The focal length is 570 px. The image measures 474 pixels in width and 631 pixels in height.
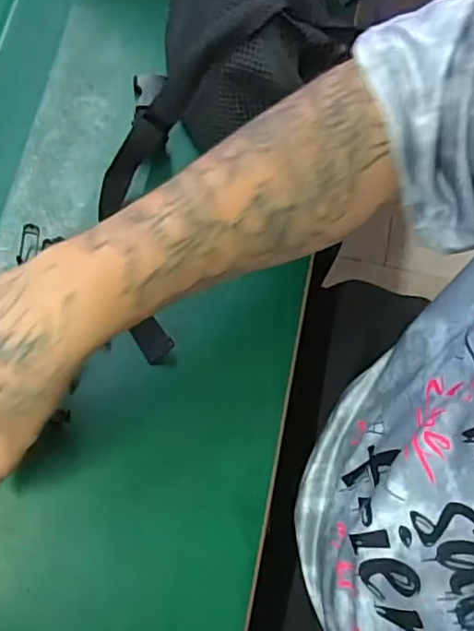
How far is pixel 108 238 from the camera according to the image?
300 millimetres

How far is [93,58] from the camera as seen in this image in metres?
0.523

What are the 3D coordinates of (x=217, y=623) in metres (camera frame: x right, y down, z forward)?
(-0.013, 0.211, 0.363)

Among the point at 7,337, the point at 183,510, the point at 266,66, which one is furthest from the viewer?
the point at 266,66

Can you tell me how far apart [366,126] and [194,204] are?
100 millimetres

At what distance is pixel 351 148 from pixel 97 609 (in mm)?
322

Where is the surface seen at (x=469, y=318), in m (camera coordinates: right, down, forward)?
(0.140, 0.005, 0.370)

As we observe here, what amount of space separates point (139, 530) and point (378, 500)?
0.527 feet

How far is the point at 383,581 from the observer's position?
346 millimetres

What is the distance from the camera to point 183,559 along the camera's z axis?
1.217 feet

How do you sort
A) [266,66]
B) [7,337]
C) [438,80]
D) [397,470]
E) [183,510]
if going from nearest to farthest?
[7,337]
[438,80]
[397,470]
[183,510]
[266,66]

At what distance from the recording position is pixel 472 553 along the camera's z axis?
0.298m

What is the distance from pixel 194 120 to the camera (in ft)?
1.578

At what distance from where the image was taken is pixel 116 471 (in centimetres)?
39.5

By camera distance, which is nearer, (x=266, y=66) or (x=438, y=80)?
(x=438, y=80)

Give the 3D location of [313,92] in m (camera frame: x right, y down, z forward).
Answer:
(0.039, -0.117, 0.337)

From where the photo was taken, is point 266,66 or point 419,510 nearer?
point 419,510

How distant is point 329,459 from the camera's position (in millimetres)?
469

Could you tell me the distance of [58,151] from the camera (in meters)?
0.479

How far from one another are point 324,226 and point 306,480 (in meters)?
0.222

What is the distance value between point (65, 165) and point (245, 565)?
13.55 inches

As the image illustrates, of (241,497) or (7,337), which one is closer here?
(7,337)

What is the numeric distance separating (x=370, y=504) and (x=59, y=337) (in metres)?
0.223
